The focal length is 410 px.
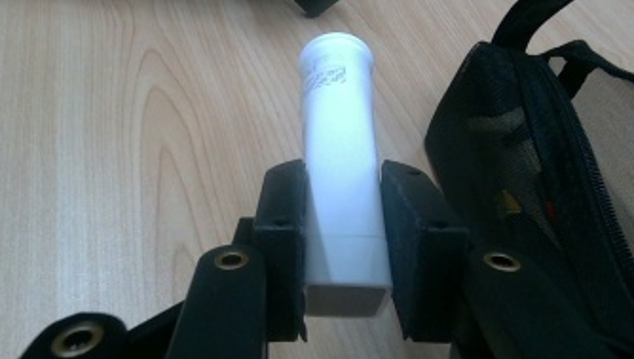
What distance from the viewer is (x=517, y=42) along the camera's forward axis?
17.4cm

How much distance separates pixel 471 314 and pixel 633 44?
303 millimetres

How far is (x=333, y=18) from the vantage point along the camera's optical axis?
0.256m

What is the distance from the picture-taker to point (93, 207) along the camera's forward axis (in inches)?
6.64

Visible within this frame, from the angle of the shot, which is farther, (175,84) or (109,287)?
(175,84)

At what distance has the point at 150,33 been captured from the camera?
0.745 ft

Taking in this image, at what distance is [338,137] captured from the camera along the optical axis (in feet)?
0.375

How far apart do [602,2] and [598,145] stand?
0.146 metres

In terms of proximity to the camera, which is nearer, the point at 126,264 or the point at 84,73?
the point at 126,264

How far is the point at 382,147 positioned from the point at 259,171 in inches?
2.48

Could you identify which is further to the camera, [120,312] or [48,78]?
[48,78]

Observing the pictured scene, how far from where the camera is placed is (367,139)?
117mm

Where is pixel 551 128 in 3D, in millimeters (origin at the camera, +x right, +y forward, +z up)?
(70, 126, 15)

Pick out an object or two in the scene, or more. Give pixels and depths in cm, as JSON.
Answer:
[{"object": "white tube", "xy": [336, 152], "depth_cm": 11.0}]

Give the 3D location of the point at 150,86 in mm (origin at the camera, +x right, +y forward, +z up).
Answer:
(-85, 207, 48)

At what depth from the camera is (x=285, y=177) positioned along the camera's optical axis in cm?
9.7

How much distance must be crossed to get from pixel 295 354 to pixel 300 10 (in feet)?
0.652

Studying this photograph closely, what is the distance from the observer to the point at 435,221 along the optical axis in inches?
3.01
